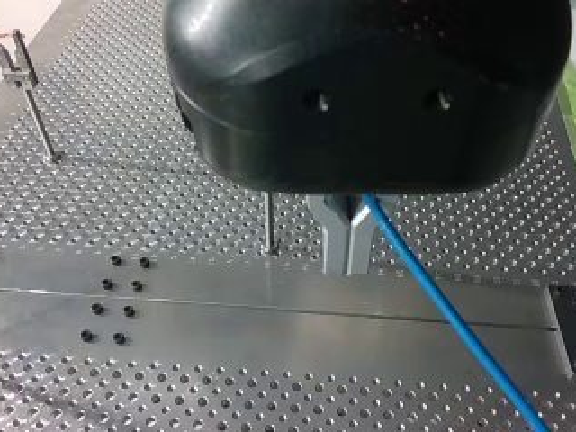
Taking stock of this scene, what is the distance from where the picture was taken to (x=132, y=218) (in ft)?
2.035

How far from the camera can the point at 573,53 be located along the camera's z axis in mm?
881

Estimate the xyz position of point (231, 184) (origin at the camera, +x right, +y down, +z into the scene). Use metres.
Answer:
(-0.068, -0.038, 0.662)

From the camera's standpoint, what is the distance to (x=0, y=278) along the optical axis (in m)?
0.562

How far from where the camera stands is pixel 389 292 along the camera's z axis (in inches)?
21.83

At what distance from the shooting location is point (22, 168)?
2.217 feet

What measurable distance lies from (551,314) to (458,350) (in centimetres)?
10.9

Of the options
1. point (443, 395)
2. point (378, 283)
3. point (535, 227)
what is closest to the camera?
point (443, 395)

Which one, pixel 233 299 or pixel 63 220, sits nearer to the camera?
pixel 233 299

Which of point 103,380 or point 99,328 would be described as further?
point 99,328

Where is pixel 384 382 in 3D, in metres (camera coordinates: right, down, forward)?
(0.086, 0.149, 0.486)

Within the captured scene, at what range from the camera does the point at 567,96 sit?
795 mm

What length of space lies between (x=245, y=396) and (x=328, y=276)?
153 mm

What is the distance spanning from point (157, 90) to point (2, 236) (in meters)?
0.302

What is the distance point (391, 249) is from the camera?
59.4cm

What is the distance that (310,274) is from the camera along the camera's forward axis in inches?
22.41

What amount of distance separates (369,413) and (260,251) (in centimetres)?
20.7

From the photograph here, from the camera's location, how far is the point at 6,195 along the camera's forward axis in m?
0.643

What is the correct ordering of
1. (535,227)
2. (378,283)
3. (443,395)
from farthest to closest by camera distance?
(535,227)
(378,283)
(443,395)

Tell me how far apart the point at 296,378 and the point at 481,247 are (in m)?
0.257

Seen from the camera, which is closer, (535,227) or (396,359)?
(396,359)

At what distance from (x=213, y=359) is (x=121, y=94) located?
444mm

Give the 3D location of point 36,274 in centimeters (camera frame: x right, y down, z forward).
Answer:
(-25.5, 6.0, 56.6)
